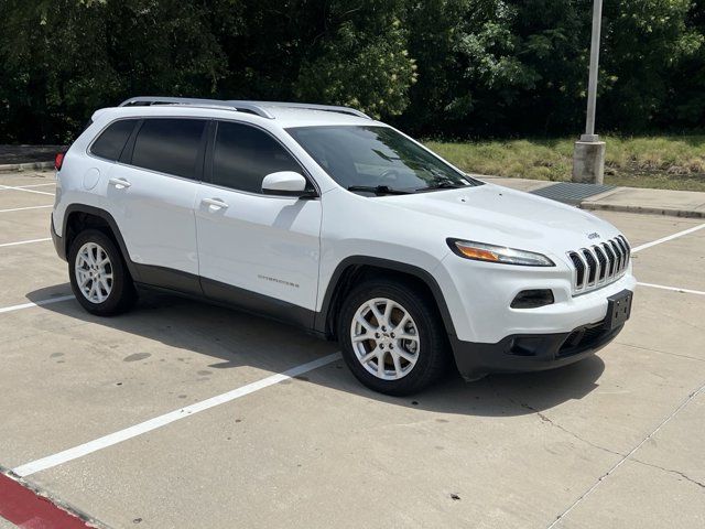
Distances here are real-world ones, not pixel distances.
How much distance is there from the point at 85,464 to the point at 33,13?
55.0ft

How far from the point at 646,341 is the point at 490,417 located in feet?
6.94

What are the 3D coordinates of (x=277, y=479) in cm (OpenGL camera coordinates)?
(-37, -104, -384)

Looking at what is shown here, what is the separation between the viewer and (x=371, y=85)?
73.4ft

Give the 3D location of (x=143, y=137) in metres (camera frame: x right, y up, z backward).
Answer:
(-1.65, 1.01, -6.29)

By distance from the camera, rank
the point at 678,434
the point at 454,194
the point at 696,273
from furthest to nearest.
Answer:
the point at 696,273 > the point at 454,194 > the point at 678,434

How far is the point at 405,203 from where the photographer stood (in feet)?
16.3

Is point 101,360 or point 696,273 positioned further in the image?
point 696,273

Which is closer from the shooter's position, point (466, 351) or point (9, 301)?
point (466, 351)

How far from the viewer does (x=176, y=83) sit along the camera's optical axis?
23.0 meters

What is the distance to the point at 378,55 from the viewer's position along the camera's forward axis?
22.3m

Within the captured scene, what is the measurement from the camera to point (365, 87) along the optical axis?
73.4 feet

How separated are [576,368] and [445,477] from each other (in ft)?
6.36

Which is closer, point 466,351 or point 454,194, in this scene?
point 466,351

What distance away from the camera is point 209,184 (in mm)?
5711

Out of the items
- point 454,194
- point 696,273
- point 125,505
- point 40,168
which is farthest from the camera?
point 40,168

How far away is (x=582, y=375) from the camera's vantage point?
210 inches

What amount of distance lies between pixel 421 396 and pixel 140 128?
3.19 m

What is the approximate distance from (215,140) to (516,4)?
74.3 ft

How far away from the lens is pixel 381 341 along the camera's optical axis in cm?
485

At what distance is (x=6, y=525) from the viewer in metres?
3.44

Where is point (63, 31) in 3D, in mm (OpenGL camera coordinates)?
(-6893, 5554, -18906)

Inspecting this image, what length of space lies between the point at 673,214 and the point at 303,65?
12.7 m
